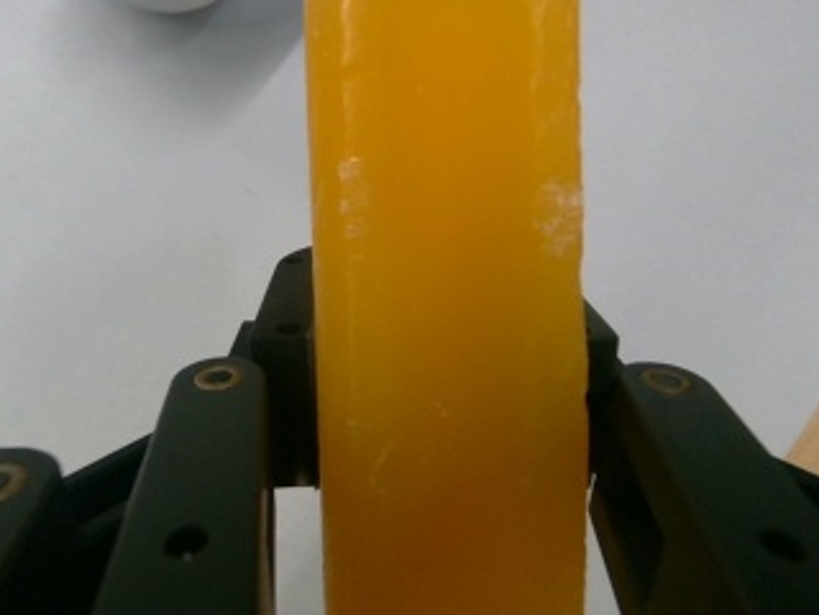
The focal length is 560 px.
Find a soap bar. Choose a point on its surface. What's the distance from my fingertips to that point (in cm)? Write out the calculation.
Where the fingertips would meet: pixel (398, 283), depth ≈ 10.8 cm
Soap bar: pixel (444, 78), depth ≈ 7.1 cm
Forward = object depth - fingertip depth = 7.1 - 10.8 = -3.7 cm
Right of the fingertips ≈ 0.4 cm
Down from the fingertips ≈ -2.5 cm
Straight-line distance = √(forward² + right² + down²) = √((-3.7)² + 0.4² + (-2.5)²) = 4.5 cm
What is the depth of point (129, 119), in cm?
21.2
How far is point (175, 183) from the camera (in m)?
0.210
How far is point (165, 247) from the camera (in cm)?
20.6
